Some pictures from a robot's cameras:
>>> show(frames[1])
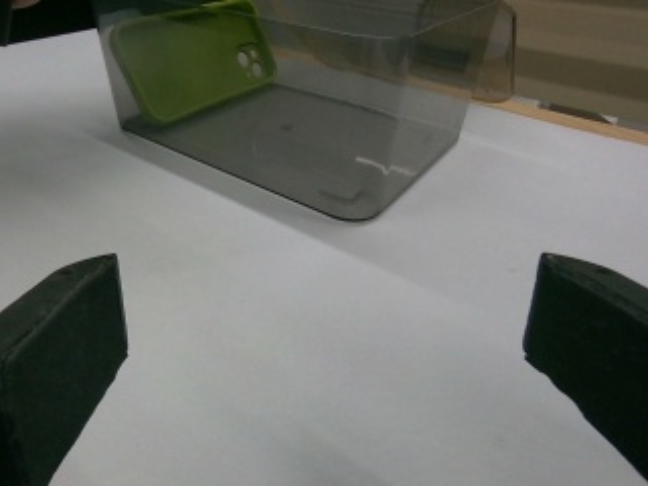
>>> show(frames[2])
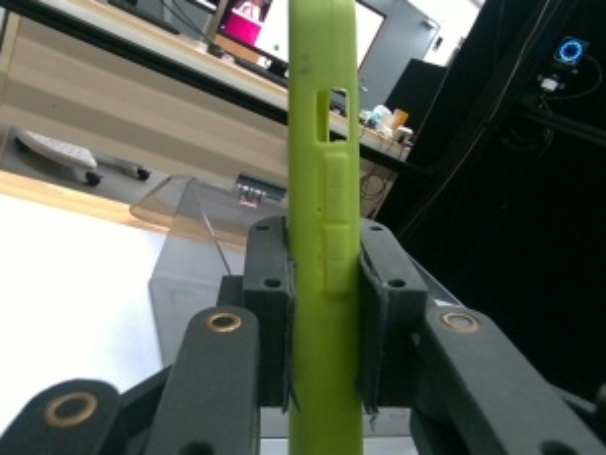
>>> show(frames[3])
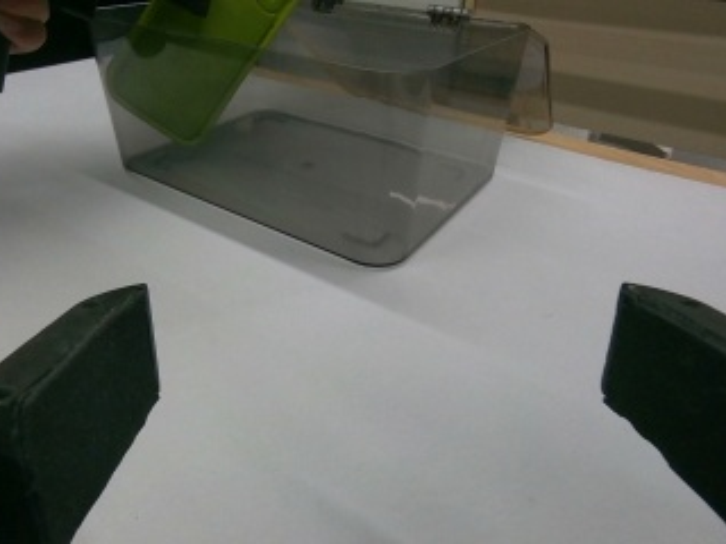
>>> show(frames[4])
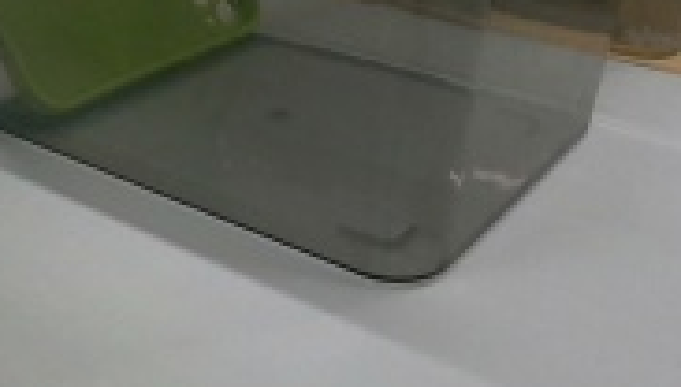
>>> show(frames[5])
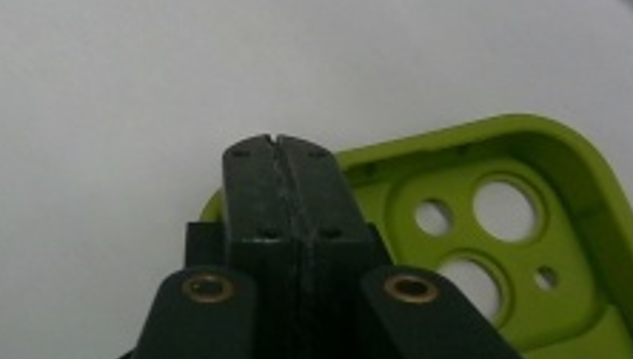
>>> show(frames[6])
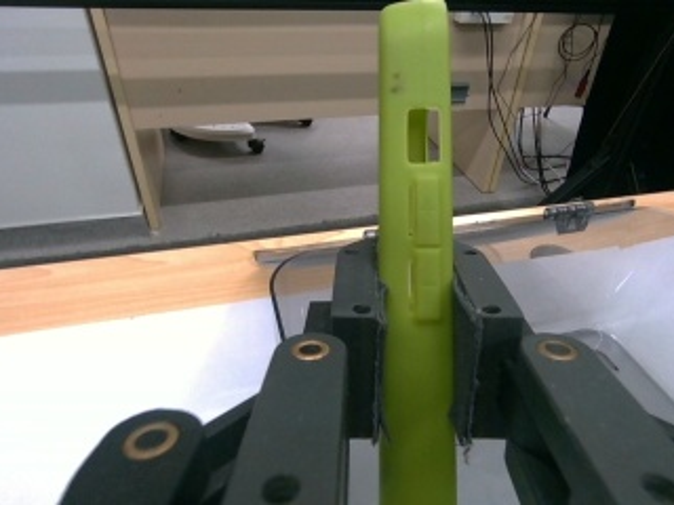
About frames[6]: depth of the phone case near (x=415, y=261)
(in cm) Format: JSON {"answer_cm": 8.9}
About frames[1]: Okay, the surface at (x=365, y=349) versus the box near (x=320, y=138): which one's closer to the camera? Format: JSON {"answer": "surface at (x=365, y=349)"}
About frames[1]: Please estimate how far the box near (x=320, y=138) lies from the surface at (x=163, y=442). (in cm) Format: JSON {"answer_cm": 15.7}
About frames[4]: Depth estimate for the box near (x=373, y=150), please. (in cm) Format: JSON {"answer_cm": 23.7}
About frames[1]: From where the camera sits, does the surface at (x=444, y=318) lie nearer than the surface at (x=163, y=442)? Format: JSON {"answer": false}
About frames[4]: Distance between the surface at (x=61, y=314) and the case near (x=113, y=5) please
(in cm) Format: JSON {"answer_cm": 10.3}
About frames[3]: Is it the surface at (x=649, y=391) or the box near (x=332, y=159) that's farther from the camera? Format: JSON {"answer": "box near (x=332, y=159)"}
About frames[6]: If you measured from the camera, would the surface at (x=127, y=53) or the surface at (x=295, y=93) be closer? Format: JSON {"answer": "surface at (x=127, y=53)"}
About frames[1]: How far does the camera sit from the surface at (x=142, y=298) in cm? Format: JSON {"answer_cm": 19.4}
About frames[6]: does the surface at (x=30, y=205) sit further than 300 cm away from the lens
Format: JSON {"answer": false}
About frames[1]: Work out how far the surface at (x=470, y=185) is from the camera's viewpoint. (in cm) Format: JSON {"answer_cm": 29.9}
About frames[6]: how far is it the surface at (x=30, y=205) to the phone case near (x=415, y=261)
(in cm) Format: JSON {"answer_cm": 149.6}
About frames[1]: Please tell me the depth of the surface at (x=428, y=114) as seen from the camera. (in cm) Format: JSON {"answer_cm": 26.0}
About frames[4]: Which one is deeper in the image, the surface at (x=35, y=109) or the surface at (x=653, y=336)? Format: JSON {"answer": "surface at (x=35, y=109)"}
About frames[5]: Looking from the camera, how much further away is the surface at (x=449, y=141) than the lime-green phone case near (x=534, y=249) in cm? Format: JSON {"answer_cm": 2.3}
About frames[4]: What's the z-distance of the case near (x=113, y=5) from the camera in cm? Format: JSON {"answer_cm": 26.8}
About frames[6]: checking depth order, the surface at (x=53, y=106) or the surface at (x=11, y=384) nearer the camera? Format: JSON {"answer": "surface at (x=11, y=384)"}
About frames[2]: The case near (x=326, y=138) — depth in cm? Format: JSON {"answer_cm": 9.2}
